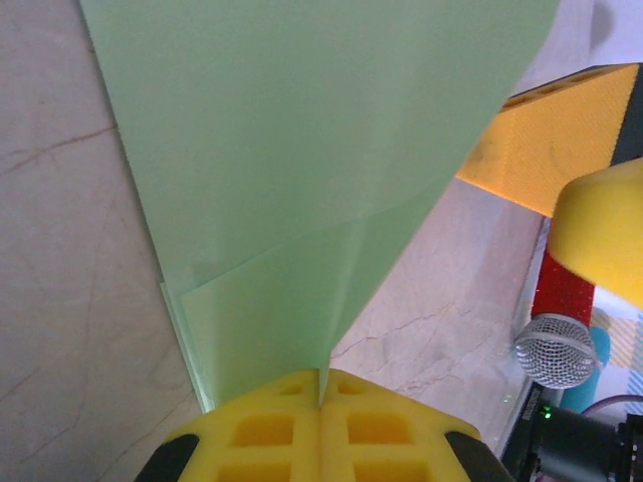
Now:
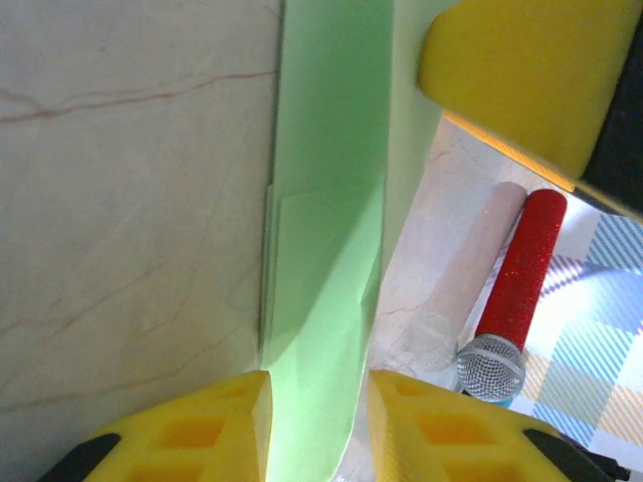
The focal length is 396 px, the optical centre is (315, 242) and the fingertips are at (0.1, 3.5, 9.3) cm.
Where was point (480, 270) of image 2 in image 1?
[523, 246]
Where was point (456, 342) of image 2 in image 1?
[511, 328]
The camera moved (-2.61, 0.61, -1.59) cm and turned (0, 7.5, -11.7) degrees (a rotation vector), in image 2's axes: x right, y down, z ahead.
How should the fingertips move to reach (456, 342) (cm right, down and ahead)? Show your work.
Same point in image 1: (511, 328)
Lens distortion: small
Corrected for the turn = (511, 328) rotated by (0, -7.5, 11.7) degrees = (430, 355)
Disparity in x = 430 − 456 = -26 px
Pixels from centre = 430 − 315 = 115 px
Depth = (focal length × move right − pixels from centre × move ahead) ÷ disparity = (396 × (-2.61) − 115 × (-1.59)) ÷ (-26) = (-1033.56 − (-182.85)) ÷ (-26) = -850.71 ÷ (-26) = 32.7 cm
Right of the camera = (x − centre x) × depth ÷ focal length = (456 − 315) × 32.7 ÷ 396 = 11.6 cm
Down from the camera = (y − centre y) × depth ÷ focal length = (342 − 242) × 32.7 ÷ 396 = 8.3 cm
Offset = (right, down, depth) − fingertips = (11.6, 8.3, 32.7) − (0.1, 3.5, 9.3) = (11.5, 4.8, 23.4) cm
Would the fingertips close on that exact spot? no
